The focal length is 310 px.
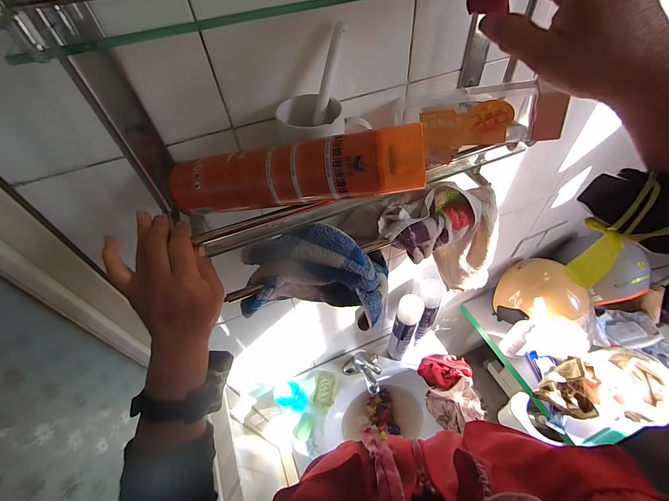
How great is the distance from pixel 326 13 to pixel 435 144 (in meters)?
0.200

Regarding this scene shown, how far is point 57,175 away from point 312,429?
0.878 metres

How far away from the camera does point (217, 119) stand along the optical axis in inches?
14.45

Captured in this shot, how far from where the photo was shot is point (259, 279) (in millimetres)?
436

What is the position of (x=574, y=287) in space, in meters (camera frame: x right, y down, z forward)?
(0.706, 0.109, 0.896)

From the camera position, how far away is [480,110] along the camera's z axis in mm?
368

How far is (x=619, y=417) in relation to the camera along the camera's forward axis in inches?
32.19

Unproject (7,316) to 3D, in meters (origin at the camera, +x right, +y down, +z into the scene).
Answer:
(-0.372, 0.075, 0.347)

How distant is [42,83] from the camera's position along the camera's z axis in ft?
0.951

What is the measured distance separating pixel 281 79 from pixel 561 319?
37.63 inches

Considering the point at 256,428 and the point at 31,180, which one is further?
the point at 256,428

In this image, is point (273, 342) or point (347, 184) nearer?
point (347, 184)

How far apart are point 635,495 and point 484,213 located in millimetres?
377

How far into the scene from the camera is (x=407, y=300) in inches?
30.44

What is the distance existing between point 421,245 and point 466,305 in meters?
0.708

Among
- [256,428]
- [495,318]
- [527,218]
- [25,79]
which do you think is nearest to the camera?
[25,79]

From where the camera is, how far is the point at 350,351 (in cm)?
101.1

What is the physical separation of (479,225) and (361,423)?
30.10 inches

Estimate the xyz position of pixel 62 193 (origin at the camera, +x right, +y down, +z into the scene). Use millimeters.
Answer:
(-317, -66, 355)

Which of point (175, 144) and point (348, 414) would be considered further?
point (348, 414)

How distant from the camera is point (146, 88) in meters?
0.316

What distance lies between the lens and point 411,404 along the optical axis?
3.309ft

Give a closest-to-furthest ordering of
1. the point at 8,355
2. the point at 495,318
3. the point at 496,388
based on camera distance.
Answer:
1. the point at 8,355
2. the point at 495,318
3. the point at 496,388
